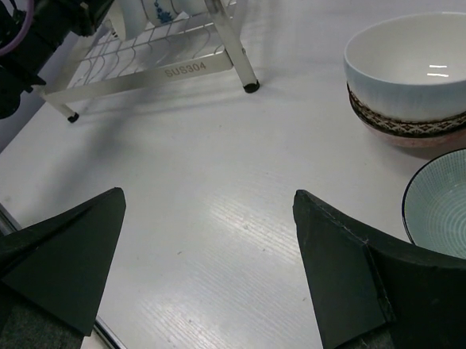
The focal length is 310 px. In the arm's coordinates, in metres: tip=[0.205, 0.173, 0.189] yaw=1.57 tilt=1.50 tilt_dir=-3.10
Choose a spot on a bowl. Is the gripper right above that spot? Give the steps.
Bowl: at (405, 63)
Going straight down, the gripper lands at: (301, 283)
Gap right in the picture ≈ 0.135 m
Gap up in the picture ≈ 0.162 m
Picture right, in the arm's axes = (cos(yaw), sin(yaw)) = (cos(1.57), sin(1.57)) = (0.001, 1.000)
Picture up, in the arm's axes = (-sin(yaw), cos(yaw)) = (-1.000, 0.001)
Move = gap right × picture right + gap up × picture up = 0.135 × (0.001, 1.000) + 0.162 × (-1.000, 0.001) = (-0.162, 0.135) m
Target = tip + move = (0.205, 0.173) + (-0.162, 0.135) = (0.043, 0.308) m
Distance to move = √((-0.162)² + 0.135²) = 0.211 m
Lined up (within 0.02 m)? 0.211 ≥ 0.02, so no
